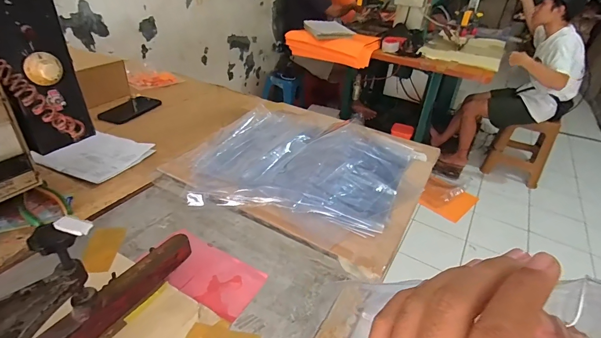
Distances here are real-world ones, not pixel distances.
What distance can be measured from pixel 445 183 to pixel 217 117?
1.85m

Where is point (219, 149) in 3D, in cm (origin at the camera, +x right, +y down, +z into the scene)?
(-17.6, -4.1, 70.0)

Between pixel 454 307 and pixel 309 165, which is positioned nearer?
pixel 454 307

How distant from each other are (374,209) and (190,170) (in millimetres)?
362

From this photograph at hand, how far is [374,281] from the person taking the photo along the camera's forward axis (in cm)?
46.1

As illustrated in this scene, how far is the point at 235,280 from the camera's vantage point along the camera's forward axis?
0.44 metres

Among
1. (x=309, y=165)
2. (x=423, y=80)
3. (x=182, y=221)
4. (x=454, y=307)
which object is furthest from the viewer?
(x=423, y=80)

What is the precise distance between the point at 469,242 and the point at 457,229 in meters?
0.10

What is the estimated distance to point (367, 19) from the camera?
8.268 ft

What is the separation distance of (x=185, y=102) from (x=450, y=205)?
1760 millimetres

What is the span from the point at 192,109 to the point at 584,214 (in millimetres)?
2561

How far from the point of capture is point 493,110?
8.194 feet

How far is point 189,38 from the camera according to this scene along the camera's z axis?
2032 millimetres

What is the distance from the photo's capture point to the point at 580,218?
2.12 m

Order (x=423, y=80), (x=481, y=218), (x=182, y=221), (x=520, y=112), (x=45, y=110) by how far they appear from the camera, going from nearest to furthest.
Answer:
(x=45, y=110) → (x=182, y=221) → (x=481, y=218) → (x=520, y=112) → (x=423, y=80)

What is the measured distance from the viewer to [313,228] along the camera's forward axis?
0.53 m

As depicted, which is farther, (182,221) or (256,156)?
(256,156)

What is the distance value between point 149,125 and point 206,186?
340mm

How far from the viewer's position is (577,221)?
6.868 feet

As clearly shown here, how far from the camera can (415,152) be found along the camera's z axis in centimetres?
76.6

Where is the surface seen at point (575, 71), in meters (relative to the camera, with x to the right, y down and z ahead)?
(1.670, -0.594, 1.963)

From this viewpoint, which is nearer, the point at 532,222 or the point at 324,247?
the point at 324,247

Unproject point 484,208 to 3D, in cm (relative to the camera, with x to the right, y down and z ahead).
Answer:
(120.1, 26.0, 211.1)
